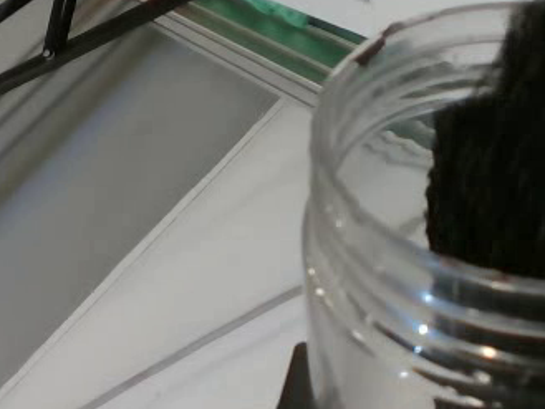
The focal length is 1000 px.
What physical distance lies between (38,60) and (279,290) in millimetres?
270

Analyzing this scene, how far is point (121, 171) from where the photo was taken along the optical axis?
3.316 feet

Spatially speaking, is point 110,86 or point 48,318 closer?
point 48,318

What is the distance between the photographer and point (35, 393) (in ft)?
2.876

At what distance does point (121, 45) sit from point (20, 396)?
1.400 ft

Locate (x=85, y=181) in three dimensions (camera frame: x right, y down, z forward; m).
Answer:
(-0.192, -0.024, 1.028)

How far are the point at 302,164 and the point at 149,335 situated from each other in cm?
20.0

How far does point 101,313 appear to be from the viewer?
2.946ft

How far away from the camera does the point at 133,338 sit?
85.9 cm

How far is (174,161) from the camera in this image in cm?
97.9

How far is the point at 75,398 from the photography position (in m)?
0.849

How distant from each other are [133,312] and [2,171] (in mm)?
298

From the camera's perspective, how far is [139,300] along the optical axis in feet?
2.899

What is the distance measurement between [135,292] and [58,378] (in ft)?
0.323

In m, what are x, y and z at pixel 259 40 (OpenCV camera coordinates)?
(-0.012, -0.151, 0.919)

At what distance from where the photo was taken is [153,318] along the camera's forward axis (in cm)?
86.2

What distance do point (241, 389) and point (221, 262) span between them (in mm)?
134

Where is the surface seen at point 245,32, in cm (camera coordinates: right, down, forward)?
(-2.5, -16.1, 93.5)

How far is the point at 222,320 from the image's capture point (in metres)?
0.822
